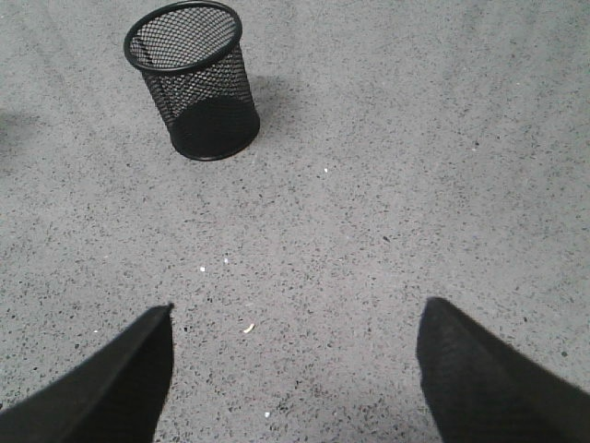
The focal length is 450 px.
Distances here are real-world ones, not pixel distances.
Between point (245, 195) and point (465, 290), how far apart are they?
0.179m

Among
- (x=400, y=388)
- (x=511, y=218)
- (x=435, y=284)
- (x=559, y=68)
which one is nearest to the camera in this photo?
(x=400, y=388)

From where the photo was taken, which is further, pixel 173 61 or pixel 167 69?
pixel 173 61

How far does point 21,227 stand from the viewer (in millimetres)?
368

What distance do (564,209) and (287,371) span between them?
0.228 meters

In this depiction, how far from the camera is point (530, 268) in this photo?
304mm

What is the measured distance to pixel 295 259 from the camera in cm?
32.6

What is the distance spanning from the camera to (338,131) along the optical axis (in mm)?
400

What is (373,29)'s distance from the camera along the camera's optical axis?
1.595 ft

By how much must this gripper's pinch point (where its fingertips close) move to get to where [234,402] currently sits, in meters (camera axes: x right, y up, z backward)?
(-0.039, -0.082, -0.154)

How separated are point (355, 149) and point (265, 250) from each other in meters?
0.121

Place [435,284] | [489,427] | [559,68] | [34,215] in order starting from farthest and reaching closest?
[559,68], [34,215], [435,284], [489,427]

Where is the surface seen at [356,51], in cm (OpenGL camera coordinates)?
(6.0, 16.5, -46.7)

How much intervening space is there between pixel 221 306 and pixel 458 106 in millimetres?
267

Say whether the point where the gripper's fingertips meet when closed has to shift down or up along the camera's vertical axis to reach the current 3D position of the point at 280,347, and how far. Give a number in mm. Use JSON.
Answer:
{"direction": "down", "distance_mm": 55}

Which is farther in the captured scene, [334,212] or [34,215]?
[34,215]

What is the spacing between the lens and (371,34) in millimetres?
481

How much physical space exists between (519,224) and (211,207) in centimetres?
23.1

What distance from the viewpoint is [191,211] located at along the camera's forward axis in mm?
361

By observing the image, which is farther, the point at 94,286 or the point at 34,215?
the point at 34,215

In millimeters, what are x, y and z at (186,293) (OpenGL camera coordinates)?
(-79, -57, -318)

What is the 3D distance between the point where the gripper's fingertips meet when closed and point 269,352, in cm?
18.0

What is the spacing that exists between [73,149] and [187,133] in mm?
123

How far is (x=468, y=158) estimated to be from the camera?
366 millimetres

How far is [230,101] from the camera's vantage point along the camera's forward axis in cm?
36.3

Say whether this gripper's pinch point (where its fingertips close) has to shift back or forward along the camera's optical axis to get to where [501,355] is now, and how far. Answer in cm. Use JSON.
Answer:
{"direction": "back", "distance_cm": 3.3}

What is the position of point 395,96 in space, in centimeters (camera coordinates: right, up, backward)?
(8.9, 10.7, -41.9)
